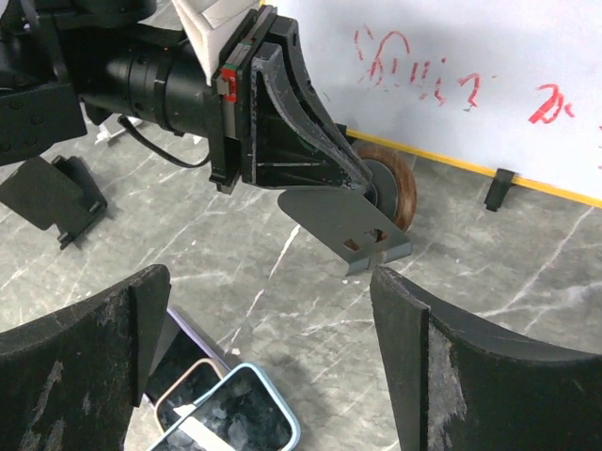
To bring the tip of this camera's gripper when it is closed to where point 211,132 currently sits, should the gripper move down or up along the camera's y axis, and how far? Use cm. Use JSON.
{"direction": "up", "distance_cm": 7.3}

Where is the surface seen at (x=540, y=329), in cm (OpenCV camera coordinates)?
(18.1, 7.8, 31.4)

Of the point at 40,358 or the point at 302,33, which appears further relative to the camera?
the point at 302,33

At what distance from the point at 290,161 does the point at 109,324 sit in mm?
192

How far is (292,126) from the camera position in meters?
0.240

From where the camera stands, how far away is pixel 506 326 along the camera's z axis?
12.66 inches

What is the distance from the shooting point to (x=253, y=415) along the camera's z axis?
317mm

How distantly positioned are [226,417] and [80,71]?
0.892 ft

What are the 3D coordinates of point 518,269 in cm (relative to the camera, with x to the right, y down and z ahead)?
(17.5, 3.5, 33.3)

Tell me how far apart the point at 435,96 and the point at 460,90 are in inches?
0.77

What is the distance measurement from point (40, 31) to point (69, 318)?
18.6 centimetres

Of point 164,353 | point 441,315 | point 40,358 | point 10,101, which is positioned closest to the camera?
point 40,358

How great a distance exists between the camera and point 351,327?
35.7 cm

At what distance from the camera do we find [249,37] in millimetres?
220

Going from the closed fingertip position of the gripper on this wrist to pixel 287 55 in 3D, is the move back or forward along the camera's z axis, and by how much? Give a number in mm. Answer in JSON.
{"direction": "forward", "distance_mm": 83}

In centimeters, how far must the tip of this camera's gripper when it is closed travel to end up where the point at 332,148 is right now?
13.7

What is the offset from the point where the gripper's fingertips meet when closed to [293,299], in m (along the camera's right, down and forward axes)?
(0.004, 0.051, 0.234)

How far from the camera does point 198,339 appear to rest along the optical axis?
38.6 centimetres

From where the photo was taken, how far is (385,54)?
1.136 ft

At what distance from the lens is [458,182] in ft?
1.229

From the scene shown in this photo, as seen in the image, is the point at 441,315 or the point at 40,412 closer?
the point at 40,412

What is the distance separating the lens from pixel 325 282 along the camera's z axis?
379 mm

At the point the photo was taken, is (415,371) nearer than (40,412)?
No

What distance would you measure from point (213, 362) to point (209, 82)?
0.247 m

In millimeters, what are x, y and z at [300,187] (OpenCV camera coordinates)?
(-1, -27, 292)

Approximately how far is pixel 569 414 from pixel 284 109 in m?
0.205

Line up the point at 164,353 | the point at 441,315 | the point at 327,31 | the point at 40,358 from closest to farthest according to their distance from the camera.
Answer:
the point at 40,358 → the point at 441,315 → the point at 327,31 → the point at 164,353
